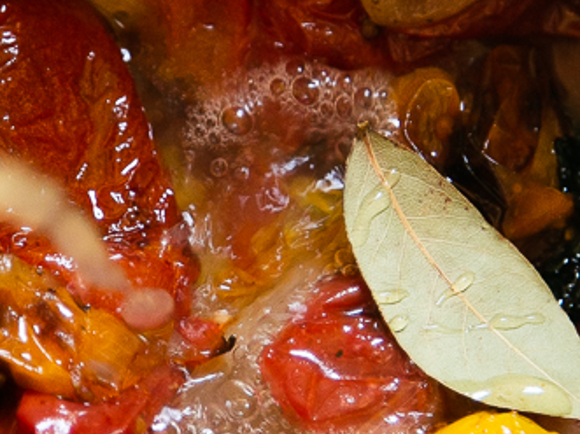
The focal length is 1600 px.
### Tell me the distance from the viewpoint to the dried brown bay leaf at (459, 291). No need to be exact. Use a full sentence.
In camera coordinates, the dried brown bay leaf at (459, 291) has a depth of 306 mm.

### Depth reading at pixel (291, 200)? No need to be exact. Tell me briefly.
Along the camera's viewing axis, pixel (291, 200) is 327 mm out.

### Guess how far pixel (116, 324) is from the lens. No need to be exact. Tell me briefly.
Measured from the camera, pixel (116, 324) is 306 mm away.

### please estimate depth for pixel (191, 49)
No need to be exact. Use a full sentence.
The estimated depth of pixel (191, 49) from the camera is 325 mm.

### For this image, determine the depth of pixel (396, 217). No need to be exact. Tell me briefly.
Pixel (396, 217) sits 311 mm from the camera.

